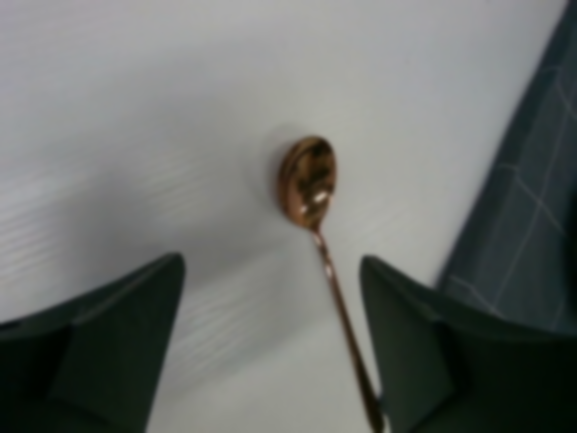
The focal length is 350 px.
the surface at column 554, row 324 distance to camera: 31.8 cm
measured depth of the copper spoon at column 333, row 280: 21.6 cm
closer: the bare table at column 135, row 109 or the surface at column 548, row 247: the bare table at column 135, row 109
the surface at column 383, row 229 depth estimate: 23.2 cm
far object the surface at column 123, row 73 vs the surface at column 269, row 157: the surface at column 269, row 157
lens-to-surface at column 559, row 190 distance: 30.3 cm
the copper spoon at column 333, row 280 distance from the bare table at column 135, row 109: 14.3 cm
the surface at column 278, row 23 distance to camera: 19.2 cm
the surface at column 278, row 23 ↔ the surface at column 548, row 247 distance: 28.9 cm
